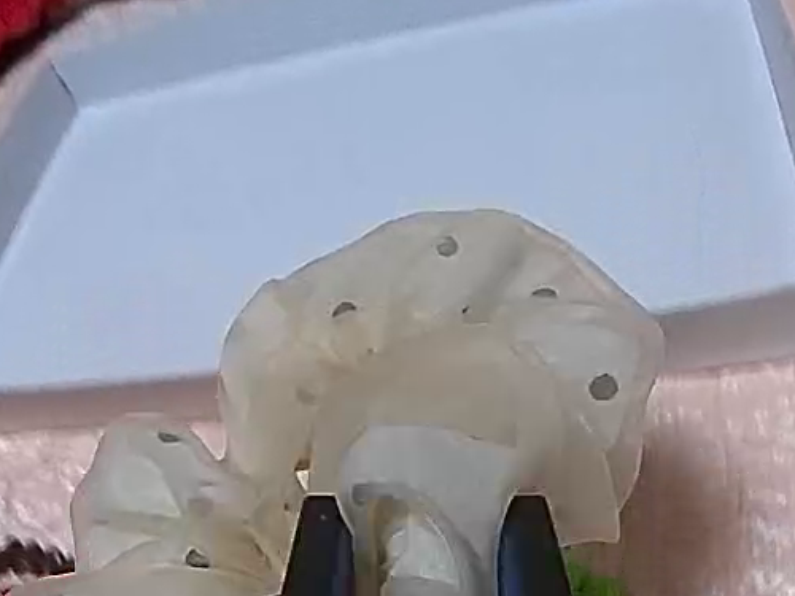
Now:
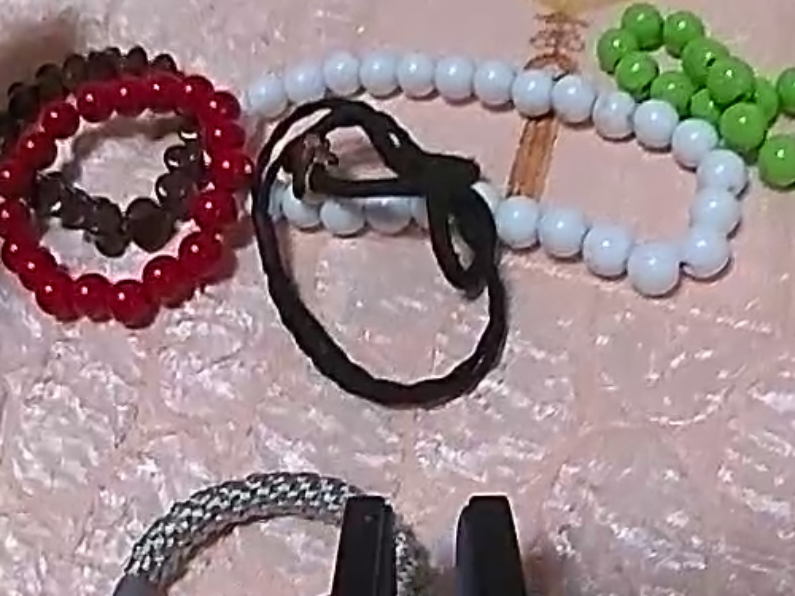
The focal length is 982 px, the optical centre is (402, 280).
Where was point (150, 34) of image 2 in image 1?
[44, 522]
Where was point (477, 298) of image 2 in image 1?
out of view
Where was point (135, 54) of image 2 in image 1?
[37, 551]
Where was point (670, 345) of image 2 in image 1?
out of view
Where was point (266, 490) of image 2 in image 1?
out of view
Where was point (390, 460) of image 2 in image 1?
out of view
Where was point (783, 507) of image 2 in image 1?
out of view
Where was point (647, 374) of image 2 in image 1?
out of view
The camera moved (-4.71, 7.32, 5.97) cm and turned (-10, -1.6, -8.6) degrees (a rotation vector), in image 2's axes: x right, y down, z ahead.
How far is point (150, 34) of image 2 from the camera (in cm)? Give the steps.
Match in image 1: (44, 522)
Lens distortion: too large to triangulate
Depth ≈ 25.3 cm
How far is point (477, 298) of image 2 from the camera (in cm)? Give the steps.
Match in image 1: out of view, so can't triangulate
Depth ≈ 18.0 cm
